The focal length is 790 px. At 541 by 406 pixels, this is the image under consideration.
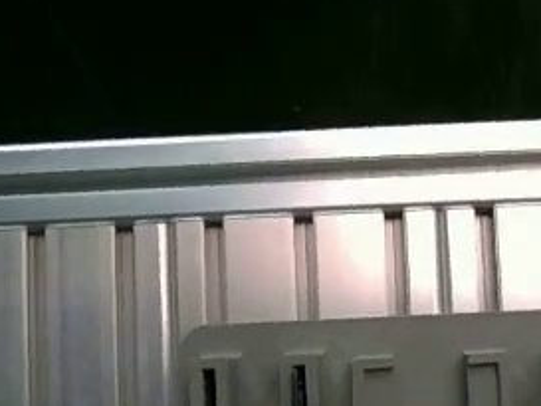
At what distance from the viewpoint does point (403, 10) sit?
3.941 ft

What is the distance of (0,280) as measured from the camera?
0.360 m

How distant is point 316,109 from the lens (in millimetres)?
1184

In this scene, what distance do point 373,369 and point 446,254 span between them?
0.062 metres

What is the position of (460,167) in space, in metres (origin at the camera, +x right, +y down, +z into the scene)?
(0.085, -0.016, 0.348)

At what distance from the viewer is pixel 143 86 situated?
1227 millimetres

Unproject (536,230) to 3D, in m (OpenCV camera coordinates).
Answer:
(0.116, 0.011, 0.336)

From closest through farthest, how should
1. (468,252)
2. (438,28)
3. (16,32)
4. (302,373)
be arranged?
(302,373), (468,252), (438,28), (16,32)

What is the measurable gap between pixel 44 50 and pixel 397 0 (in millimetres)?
532

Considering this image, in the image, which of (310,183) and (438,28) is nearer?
(310,183)

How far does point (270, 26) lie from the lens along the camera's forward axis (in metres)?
1.222

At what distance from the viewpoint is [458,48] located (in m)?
1.178

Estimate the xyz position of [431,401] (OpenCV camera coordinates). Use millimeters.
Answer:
(68, 83, 319)

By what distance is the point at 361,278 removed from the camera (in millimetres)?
340

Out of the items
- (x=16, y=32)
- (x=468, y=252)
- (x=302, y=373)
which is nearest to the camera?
(x=302, y=373)

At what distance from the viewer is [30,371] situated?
13.78 inches

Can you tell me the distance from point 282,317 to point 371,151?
0.083 m

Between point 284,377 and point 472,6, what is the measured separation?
99.6cm

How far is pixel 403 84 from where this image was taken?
1176 millimetres

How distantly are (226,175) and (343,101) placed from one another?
0.843 metres

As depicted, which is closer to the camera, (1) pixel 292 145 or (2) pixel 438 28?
(1) pixel 292 145

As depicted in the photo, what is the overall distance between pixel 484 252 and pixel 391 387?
75 mm
